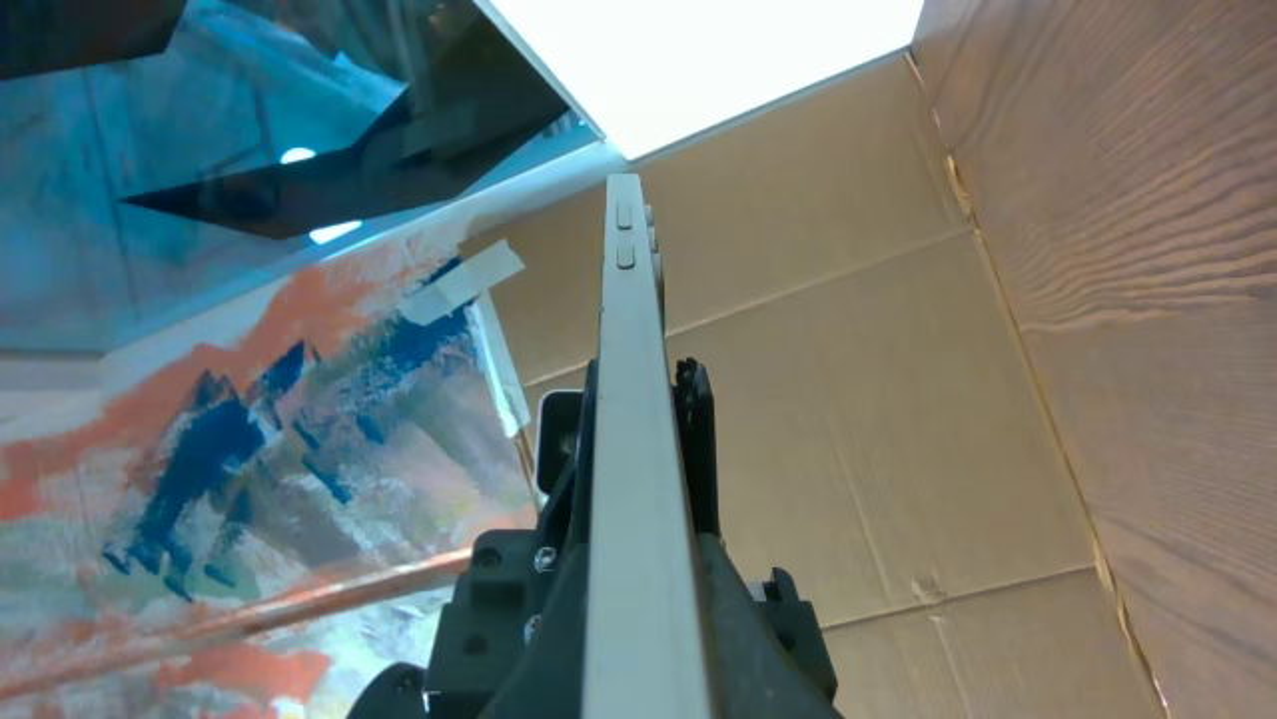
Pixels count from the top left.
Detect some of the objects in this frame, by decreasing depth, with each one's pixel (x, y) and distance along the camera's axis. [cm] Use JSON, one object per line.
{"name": "abstract painting", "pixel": [300, 438], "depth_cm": 97.8}
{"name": "brown cardboard sheet", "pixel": [847, 172], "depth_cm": 75.9}
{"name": "brown cardboard sheet", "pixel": [884, 444], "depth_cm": 74.2}
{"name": "brown cardboard sheet", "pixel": [1054, 646], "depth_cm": 68.9}

